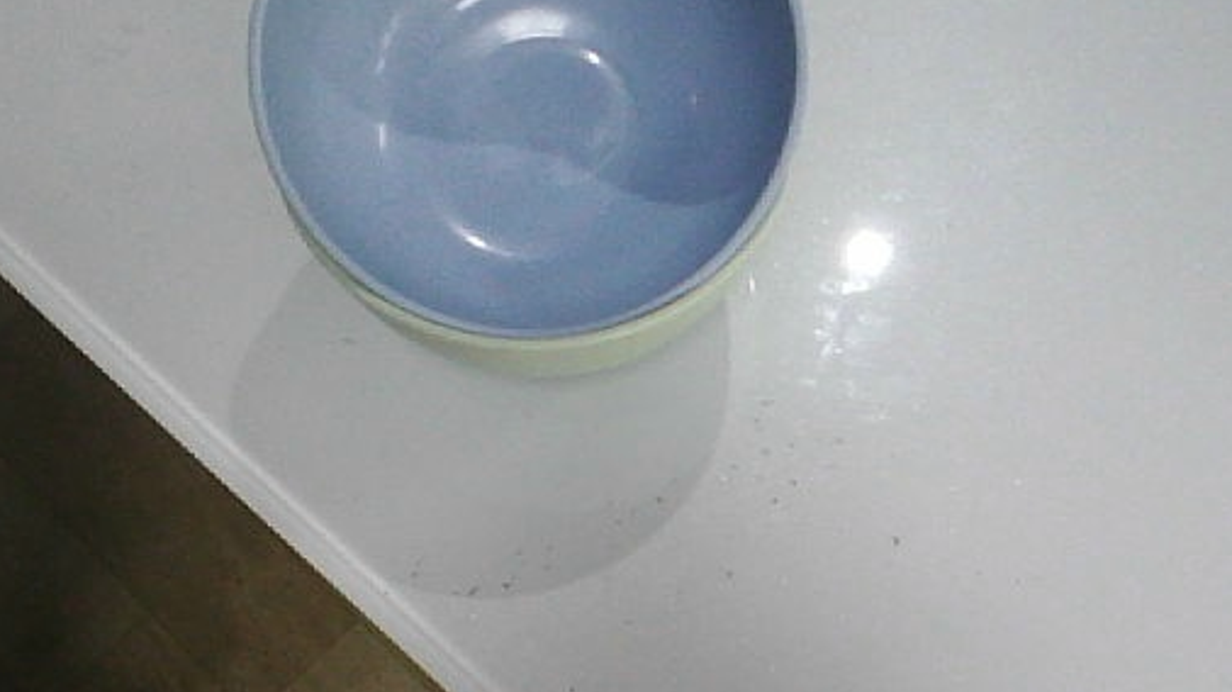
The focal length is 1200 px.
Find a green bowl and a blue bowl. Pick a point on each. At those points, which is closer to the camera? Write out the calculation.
Green bowl: pixel (568, 347), depth ≈ 28.9 cm
Blue bowl: pixel (522, 115), depth ≈ 35.0 cm
Comparison: 28.9 < 35.0
Closer to the camera: green bowl
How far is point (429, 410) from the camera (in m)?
0.345
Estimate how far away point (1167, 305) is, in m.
0.359
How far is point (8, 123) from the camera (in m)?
0.378
